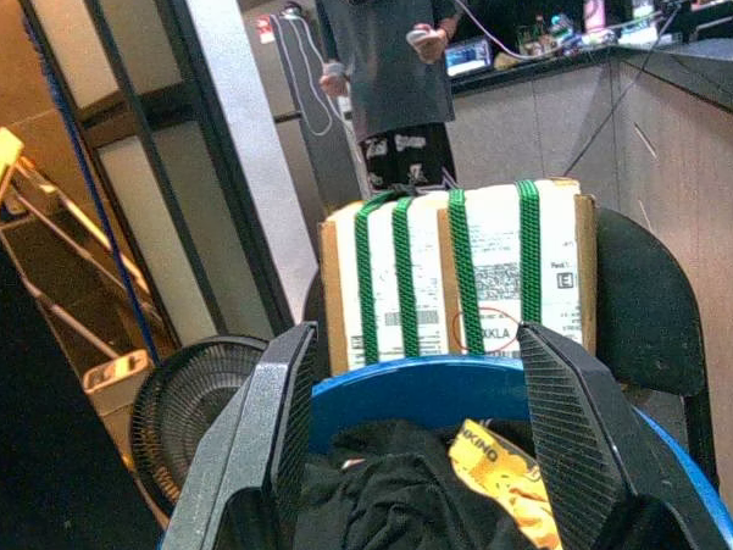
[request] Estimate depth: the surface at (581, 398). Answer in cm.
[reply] 8.2
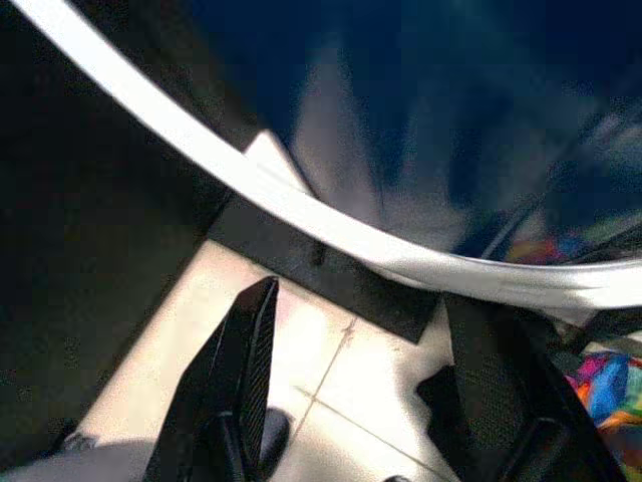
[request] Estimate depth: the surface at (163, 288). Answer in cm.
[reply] 77.1
